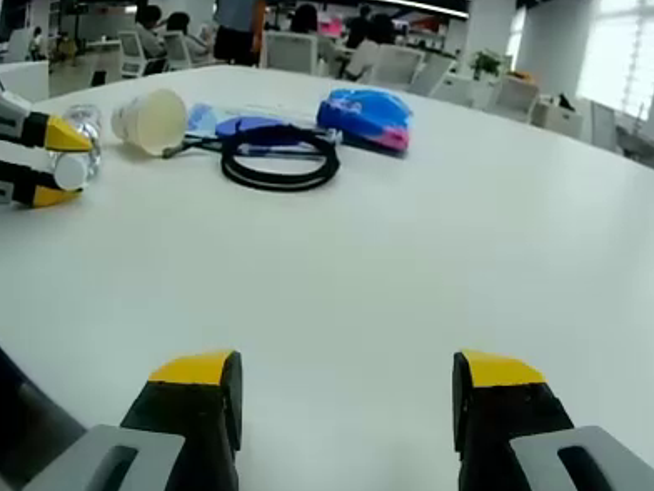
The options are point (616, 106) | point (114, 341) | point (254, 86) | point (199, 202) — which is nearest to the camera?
point (114, 341)

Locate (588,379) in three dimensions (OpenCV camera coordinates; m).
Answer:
(0.160, 0.090, 0.164)

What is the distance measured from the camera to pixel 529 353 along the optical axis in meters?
0.185

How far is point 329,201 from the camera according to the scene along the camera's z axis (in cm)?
32.2

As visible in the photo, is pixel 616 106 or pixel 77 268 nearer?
pixel 77 268

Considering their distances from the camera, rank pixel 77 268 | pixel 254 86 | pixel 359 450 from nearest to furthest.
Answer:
pixel 359 450 → pixel 77 268 → pixel 254 86

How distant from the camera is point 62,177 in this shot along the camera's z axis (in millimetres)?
238

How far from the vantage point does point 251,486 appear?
0.365 feet

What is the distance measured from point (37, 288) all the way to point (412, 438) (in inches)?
8.95

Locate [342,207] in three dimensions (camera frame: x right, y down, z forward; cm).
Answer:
(1.4, -3.4, 31.5)

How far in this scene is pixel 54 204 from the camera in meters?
0.244

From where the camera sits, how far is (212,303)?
0.194 meters

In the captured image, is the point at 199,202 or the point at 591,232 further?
the point at 591,232

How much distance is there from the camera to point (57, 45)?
11.909 ft

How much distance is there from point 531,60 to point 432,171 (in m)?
5.927

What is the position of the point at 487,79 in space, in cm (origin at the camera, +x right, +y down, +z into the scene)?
(158.3, -158.4, 290.8)

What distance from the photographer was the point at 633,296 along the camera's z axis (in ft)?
0.789

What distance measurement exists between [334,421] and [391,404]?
0.094ft

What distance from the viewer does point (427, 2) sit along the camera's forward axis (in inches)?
181.17

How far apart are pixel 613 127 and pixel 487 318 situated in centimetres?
230.9

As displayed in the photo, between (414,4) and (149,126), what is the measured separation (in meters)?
5.949

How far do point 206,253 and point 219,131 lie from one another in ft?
0.782

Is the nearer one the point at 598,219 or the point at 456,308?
the point at 456,308
